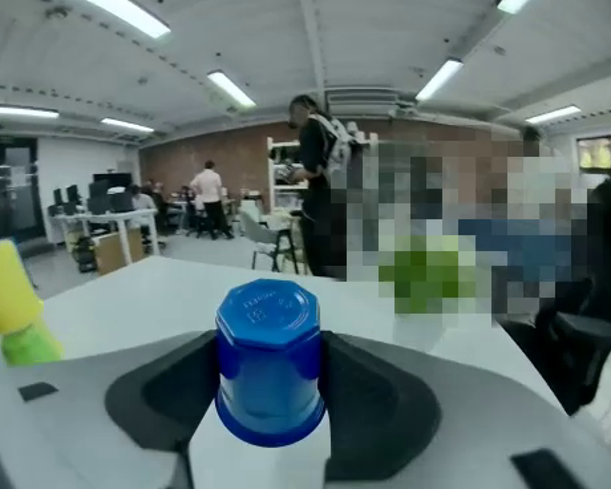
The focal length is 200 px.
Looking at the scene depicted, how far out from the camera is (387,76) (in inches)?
103.58

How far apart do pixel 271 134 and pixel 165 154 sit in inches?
119.11

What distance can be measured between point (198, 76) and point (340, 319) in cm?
373.4

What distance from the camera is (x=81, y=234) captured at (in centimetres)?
225.6

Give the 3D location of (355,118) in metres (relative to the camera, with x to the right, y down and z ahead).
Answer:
(1.067, -2.469, 3.627)

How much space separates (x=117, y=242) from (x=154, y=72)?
8.304 ft

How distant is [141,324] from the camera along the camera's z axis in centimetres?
22.9

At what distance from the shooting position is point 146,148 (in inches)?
166.94

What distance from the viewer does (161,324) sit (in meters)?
0.240

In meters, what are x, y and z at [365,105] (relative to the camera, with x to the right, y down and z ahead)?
(1.186, -2.490, 3.221)

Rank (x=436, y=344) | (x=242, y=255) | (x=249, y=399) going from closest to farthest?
(x=249, y=399) → (x=436, y=344) → (x=242, y=255)

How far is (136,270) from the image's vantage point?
1.291ft

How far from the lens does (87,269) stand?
1.712 meters

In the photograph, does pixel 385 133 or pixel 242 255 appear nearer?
pixel 242 255

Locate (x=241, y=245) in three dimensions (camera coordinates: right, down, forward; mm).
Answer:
(-1107, 17, 3349)

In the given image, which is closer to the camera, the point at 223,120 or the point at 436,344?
the point at 436,344

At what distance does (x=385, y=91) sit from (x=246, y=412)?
14.086ft

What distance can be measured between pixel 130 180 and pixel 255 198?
377.9 cm

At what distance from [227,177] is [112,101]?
294.5cm

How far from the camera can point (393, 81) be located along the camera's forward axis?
2787 millimetres

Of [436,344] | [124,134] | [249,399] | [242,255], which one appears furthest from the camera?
[124,134]

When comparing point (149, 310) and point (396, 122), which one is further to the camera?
point (396, 122)

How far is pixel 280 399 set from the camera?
0.230ft
